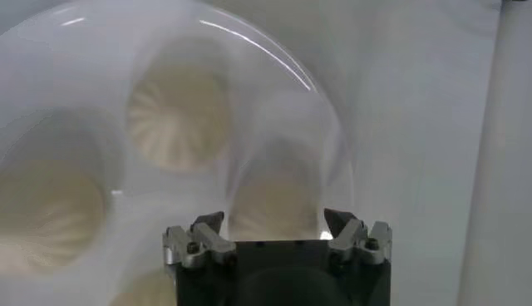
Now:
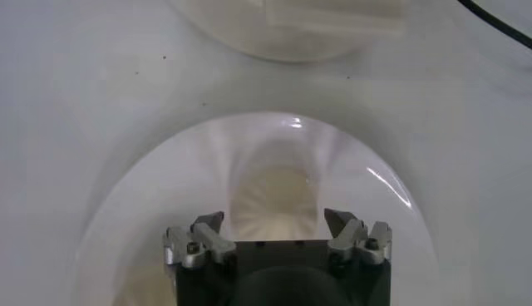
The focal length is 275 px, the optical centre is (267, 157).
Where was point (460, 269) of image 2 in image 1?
[384, 203]
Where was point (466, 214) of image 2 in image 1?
[401, 148]
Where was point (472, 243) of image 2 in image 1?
[401, 178]
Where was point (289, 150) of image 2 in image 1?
[208, 52]
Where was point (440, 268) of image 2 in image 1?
[365, 200]
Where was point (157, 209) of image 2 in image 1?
[39, 103]
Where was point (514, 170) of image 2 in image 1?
[456, 108]
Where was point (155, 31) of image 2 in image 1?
out of view
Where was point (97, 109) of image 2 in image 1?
out of view
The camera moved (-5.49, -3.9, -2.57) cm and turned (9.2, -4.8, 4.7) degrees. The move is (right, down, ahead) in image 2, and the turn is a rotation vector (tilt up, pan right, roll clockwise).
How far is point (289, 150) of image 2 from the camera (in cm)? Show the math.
Match in image 1: (208, 52)
Lens distortion: small
Corrected for the turn = (208, 52) rotated by (-9.2, 4.8, -4.7) degrees = (228, 105)
Disparity in x = 228 − 289 = -61 px
Pixels from centre = 228 − 267 = -39 px
Depth = (focal length × move right − pixels from centre × move ahead) ÷ disparity = (275 × (-5.49) − (-39) × (-2.57)) ÷ (-61) = (-1509.75 − 100.23) ÷ (-61) = -1609.98 ÷ (-61) = 26.4 cm
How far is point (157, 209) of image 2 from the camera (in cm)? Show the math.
Match in image 1: (39, 103)
Lens distortion: small
Corrected for the turn = (39, 103) rotated by (-9.2, 4.8, -4.7) degrees = (76, 166)
Disparity in x = 76 − 157 = -81 px
Pixels from centre = 76 − 267 = -191 px
Depth = (focal length × move right − pixels from centre × move ahead) ÷ disparity = (275 × (-5.49) − (-191) × (-2.57)) ÷ (-81) = (-1509.75 − 490.87) ÷ (-81) = -2000.62 ÷ (-81) = 24.7 cm
